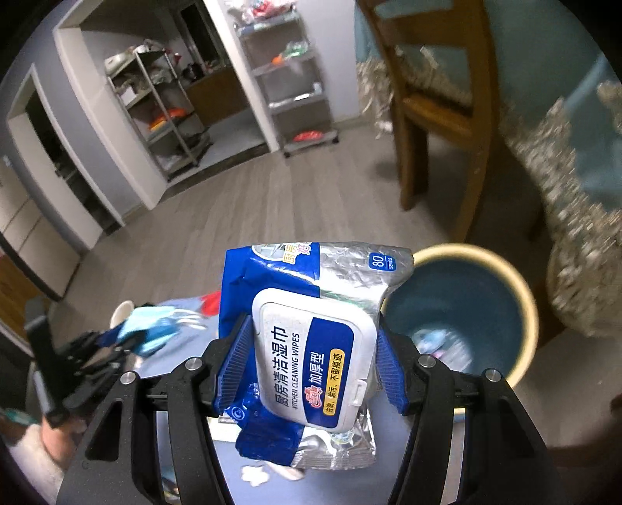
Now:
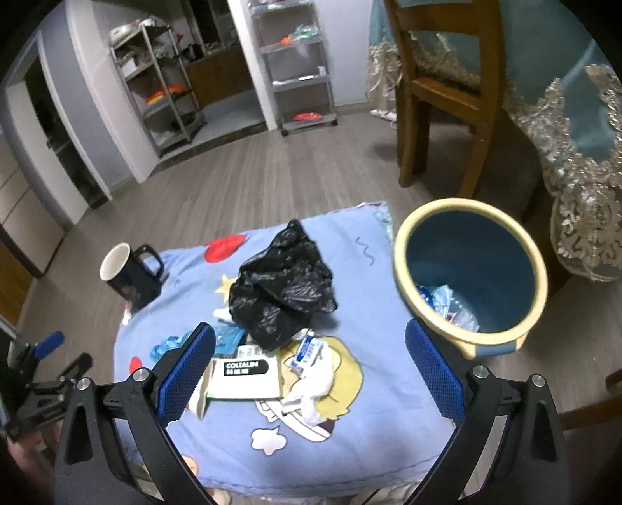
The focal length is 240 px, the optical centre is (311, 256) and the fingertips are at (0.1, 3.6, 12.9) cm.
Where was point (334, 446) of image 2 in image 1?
[308, 484]
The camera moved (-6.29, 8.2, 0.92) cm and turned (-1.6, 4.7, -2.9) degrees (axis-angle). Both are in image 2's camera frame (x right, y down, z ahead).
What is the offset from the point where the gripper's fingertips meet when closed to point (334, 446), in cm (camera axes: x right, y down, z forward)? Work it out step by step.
Match in image 1: (308, 484)
Lens distortion: too large to triangulate
Estimated depth ≈ 20.3 cm
Right of the camera ≈ 2.5 cm
Down from the camera ≈ 21.1 cm
Offset = (right, down, depth) − fingertips = (2.5, 21.1, 20.3) − (0.1, 3.6, 12.9) = (2.4, 17.5, 7.4) cm
Between the fingers? no
